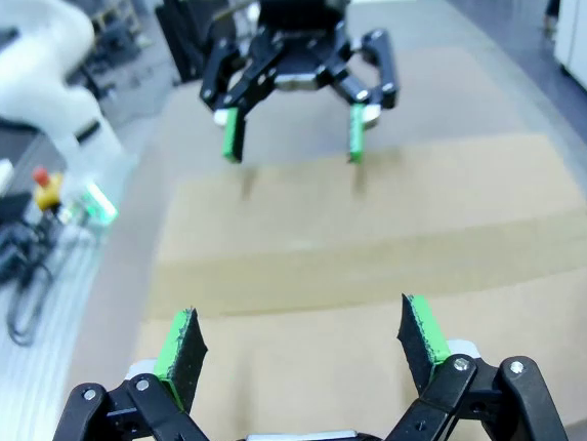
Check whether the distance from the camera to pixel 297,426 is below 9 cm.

No.

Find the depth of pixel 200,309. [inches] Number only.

9.5

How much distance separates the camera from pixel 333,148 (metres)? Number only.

0.493

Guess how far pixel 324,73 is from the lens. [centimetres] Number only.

26.2

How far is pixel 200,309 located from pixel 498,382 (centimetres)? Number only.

19.8

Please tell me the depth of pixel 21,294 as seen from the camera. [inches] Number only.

23.8

